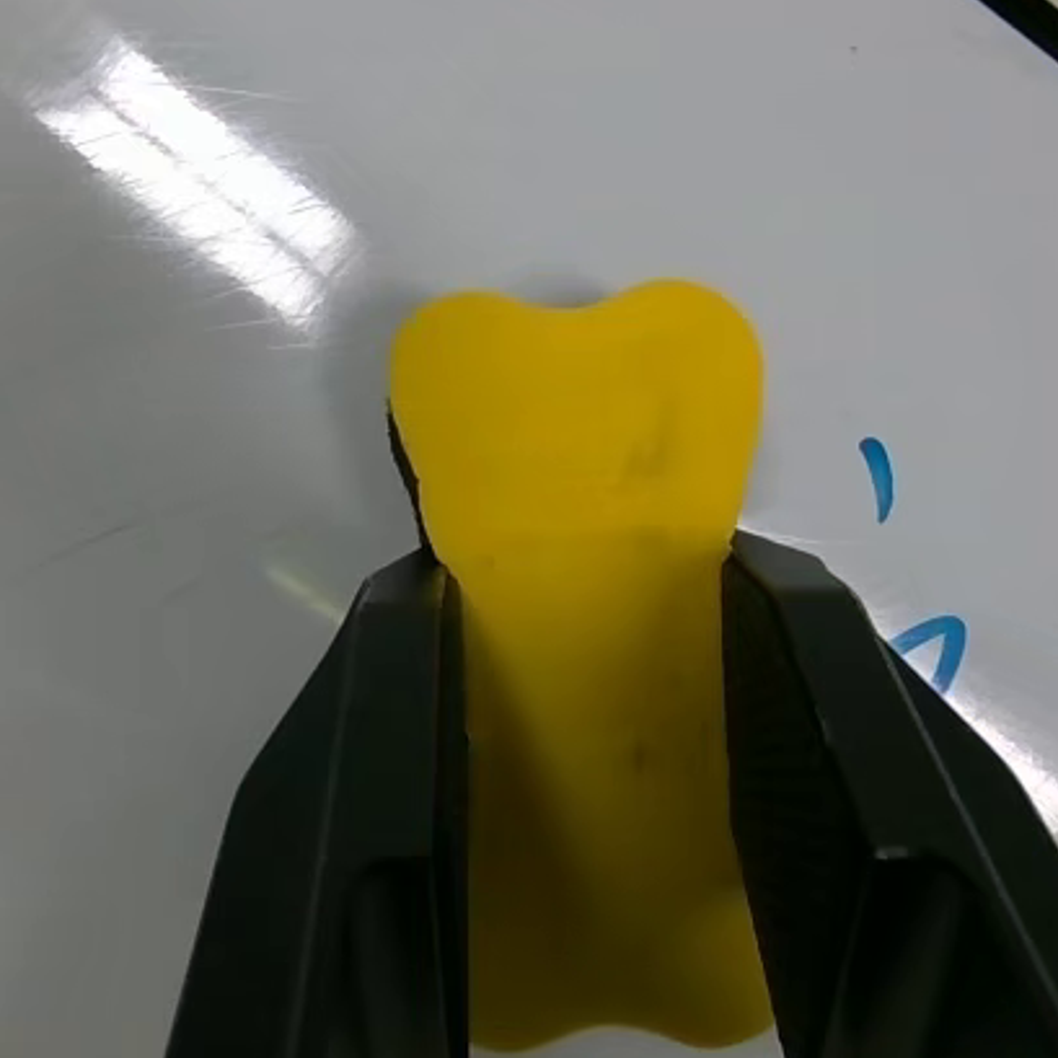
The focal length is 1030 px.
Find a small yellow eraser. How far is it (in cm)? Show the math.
Pixel: (578, 443)
Edges: (575, 310), (584, 1026)
Apparent size = sqrt((584 - 575)^2 + (1026 - 310)^2) = 716 px
Actual size ≈ 6.4 cm
Distance = focal length * actual size / apparent size = 1030 * 6.4 / 716 = 9.2 cm
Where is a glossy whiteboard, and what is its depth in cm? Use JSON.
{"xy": [76, 172], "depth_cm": 10.5}
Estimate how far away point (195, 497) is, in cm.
10.6
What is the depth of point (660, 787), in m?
0.088
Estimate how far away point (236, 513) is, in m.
0.106
